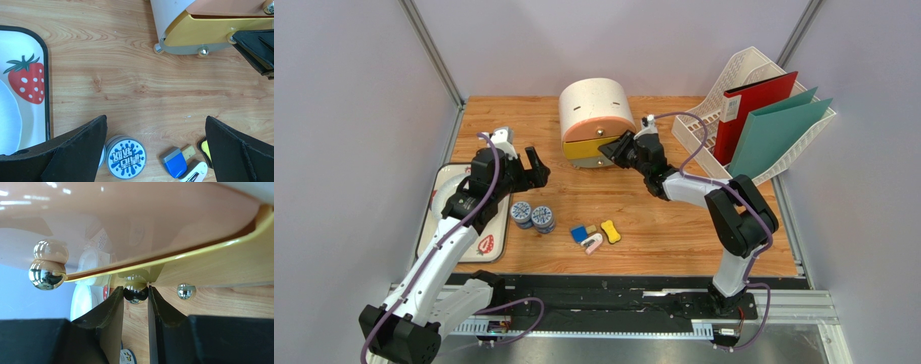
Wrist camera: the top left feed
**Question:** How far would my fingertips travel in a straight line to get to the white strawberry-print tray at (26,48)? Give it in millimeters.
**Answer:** 286 mm

